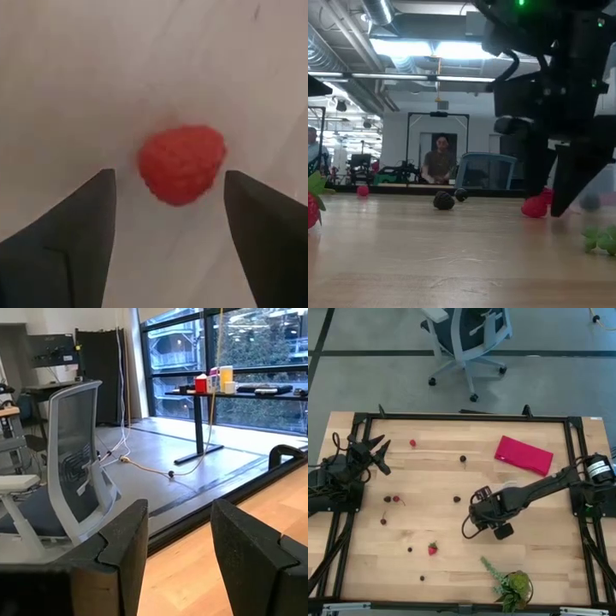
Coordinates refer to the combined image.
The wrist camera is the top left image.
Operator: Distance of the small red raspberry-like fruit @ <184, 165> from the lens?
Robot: 100 mm
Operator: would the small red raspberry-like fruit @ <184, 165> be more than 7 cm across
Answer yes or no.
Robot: no
